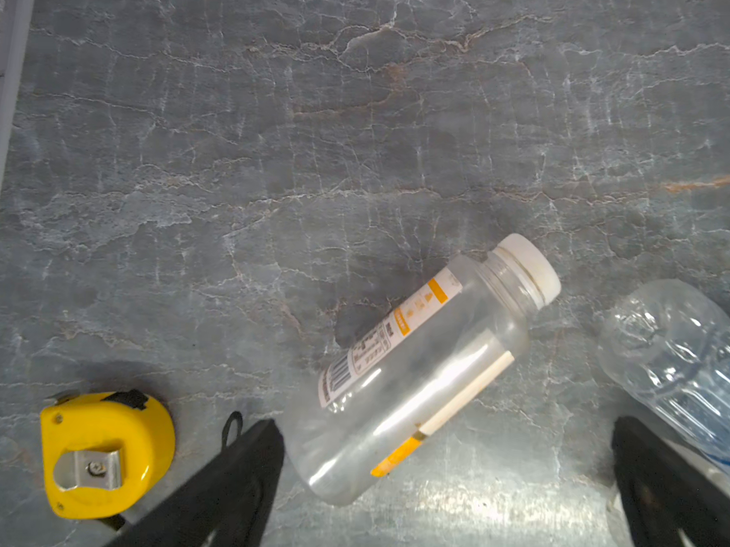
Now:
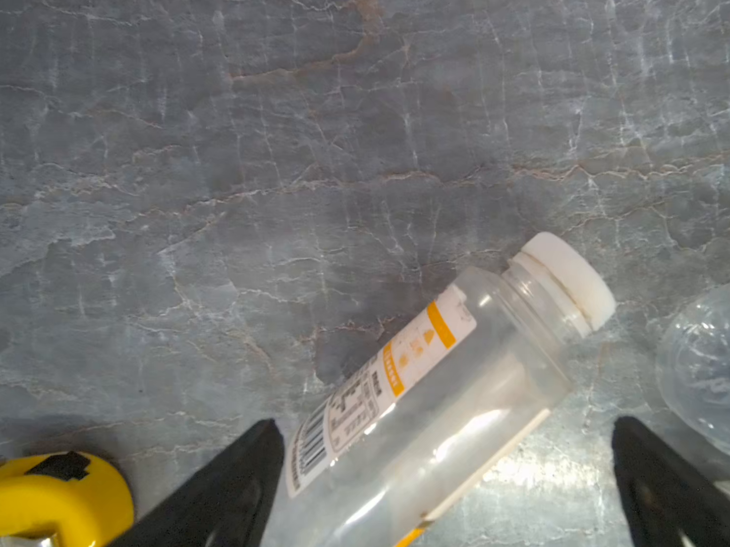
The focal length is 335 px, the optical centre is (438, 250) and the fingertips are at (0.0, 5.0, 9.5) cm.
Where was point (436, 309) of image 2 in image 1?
[434, 280]
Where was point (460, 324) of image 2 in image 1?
[451, 288]
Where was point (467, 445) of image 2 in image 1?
[453, 373]
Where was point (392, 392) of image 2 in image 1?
[401, 333]
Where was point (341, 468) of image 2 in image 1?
[361, 386]
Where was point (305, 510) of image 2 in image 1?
[331, 417]
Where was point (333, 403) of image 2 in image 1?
[355, 346]
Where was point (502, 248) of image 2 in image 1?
[484, 249]
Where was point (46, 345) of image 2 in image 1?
[125, 303]
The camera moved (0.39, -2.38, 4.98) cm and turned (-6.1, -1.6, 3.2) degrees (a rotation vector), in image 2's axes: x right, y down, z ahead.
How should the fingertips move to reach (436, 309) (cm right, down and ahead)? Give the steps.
In image 1: (434, 280)
Lens distortion: small
With the camera's turn undone = (434, 280) rotated by (6.1, 1.6, -3.2) degrees = (444, 244)
Parallax in y = 244 - 309 = -65 px
Pixels from centre = 244 - 250 = -6 px
Depth = (focal length · move down - pixels from centre · move ahead) / parallax = (335 · (-2.38) - (-6) · 4.98) / (-65) = (-797.3 - (-29.88)) / (-65) = -767.42 / (-65) = 11.8 cm
Right of the camera ≈ -0.1 cm
Down from the camera ≈ 1.9 cm
Offset = (right, down, depth) - fingertips = (-0.1, 1.9, 11.8) - (0.0, 5.0, 9.5) = (-0.1, -3.1, 2.3) cm
Would closing now pinch that exact spot? no
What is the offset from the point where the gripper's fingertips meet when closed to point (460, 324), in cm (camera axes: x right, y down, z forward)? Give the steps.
In image 1: (451, 288)
Lens distortion: small
With the camera's turn undone = (451, 288) rotated by (6.1, 1.6, -3.2) degrees = (461, 251)
Parallax in y = 251 - 324 = -73 px
Pixels from centre = 251 - 250 = 1 px
Depth = (focal length · move down - pixels from centre · move ahead) / parallax = (335 · (-2.38) - 1 · 4.98) / (-73) = (-797.3 - 4.98) / (-73) = -802.28 / (-73) = 11.0 cm
Right of the camera = (x - centre x) · depth / focal length = (460 - 438) · 11.0 / 335 = 0.7 cm
Down from the camera = (y - centre y) · depth / focal length = (324 - 250) · 11.0 / 335 = 2.4 cm
Offset = (right, down, depth) - fingertips = (0.7, 2.4, 11.0) - (0.0, 5.0, 9.5) = (0.7, -2.6, 1.5) cm
Would closing now pinch that exact spot? no
